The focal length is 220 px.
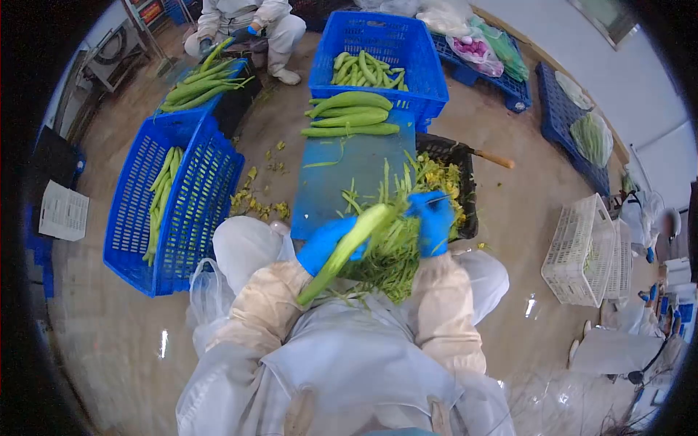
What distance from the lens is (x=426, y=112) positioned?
0.72m

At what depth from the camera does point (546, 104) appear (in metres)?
1.07

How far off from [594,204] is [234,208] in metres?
1.94

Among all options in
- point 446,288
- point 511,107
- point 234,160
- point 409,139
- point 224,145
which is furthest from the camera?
point 511,107

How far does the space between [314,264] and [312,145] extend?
1.274 feet

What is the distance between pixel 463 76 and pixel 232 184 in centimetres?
144.0

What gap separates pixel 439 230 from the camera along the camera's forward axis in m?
0.40

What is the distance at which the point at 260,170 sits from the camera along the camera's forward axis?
3.049ft

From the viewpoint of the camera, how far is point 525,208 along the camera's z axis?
1.01 metres

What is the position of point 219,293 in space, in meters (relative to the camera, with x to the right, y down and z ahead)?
(-0.524, 0.218, 0.655)

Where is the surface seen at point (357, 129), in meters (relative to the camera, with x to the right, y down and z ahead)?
(-0.026, -0.304, 0.611)

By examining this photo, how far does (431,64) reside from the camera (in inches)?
28.34

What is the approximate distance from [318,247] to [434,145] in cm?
61.4

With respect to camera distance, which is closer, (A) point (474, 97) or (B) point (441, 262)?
(B) point (441, 262)

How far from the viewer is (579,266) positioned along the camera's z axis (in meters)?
0.76

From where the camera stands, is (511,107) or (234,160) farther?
(511,107)

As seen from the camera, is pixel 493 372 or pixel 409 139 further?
pixel 493 372

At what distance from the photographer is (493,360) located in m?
0.94

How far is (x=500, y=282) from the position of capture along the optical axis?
1.525ft

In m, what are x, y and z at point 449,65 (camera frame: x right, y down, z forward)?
(0.516, -1.040, 1.029)

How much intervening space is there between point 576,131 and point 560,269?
40.72 inches

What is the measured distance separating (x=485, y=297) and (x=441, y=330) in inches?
6.47

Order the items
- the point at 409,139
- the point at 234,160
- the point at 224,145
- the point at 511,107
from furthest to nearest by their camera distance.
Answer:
the point at 511,107 > the point at 234,160 > the point at 224,145 > the point at 409,139
